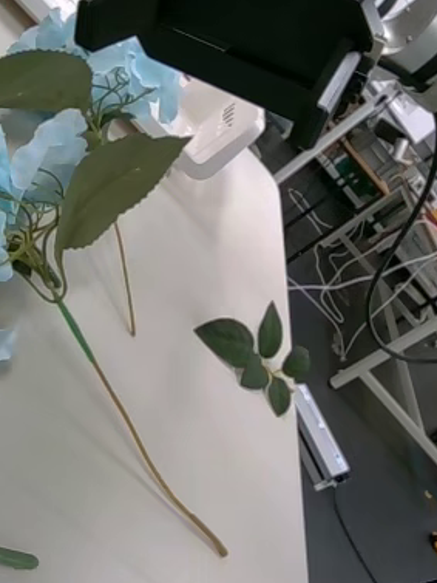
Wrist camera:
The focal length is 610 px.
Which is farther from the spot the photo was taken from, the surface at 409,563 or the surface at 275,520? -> The surface at 409,563
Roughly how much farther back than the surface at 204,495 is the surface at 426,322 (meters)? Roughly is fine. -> Roughly 2.5m
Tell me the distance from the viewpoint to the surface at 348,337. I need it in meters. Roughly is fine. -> Roughly 3.5m
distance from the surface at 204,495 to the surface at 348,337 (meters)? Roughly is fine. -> Roughly 3.1m
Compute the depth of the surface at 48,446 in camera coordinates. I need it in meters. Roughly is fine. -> Roughly 0.3m
